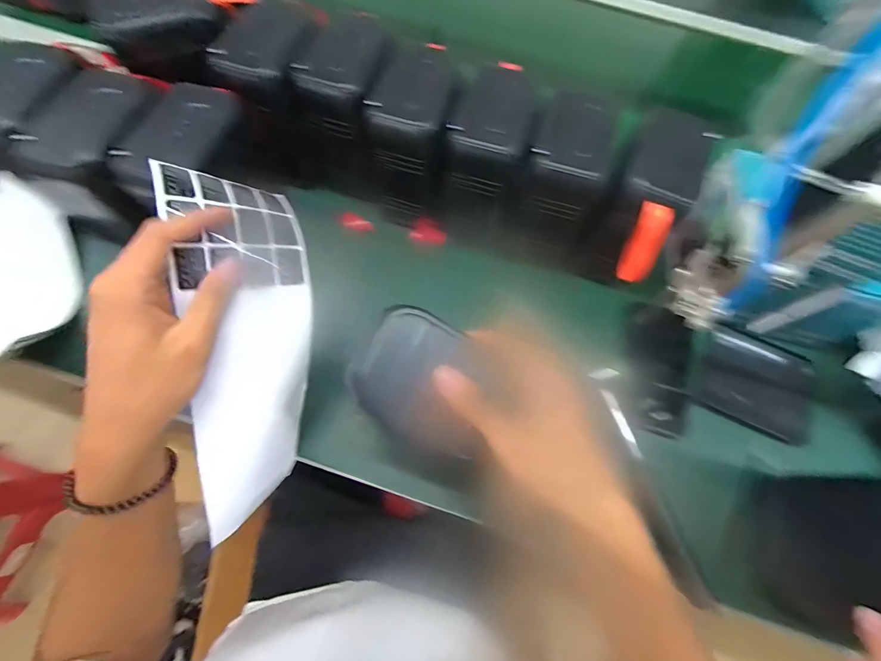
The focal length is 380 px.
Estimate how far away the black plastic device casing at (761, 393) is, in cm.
42.8
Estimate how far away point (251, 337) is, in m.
0.278
